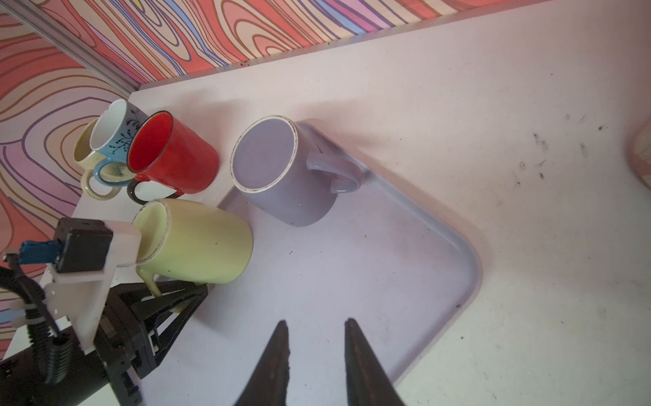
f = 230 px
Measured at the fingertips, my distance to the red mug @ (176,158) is 289 mm.
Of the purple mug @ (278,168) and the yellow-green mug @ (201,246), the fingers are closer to the purple mug.
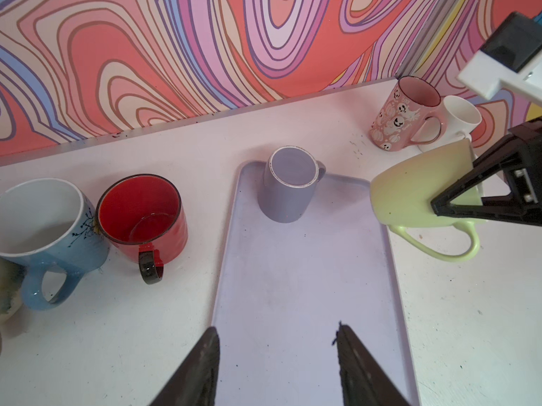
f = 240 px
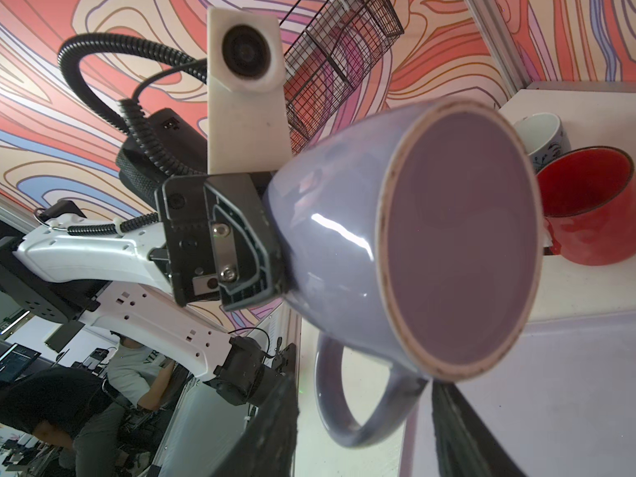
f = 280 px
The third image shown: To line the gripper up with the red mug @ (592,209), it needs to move 209 mm right.
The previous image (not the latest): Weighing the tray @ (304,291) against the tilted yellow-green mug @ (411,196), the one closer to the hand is the tilted yellow-green mug.
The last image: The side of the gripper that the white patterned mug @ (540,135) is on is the right.
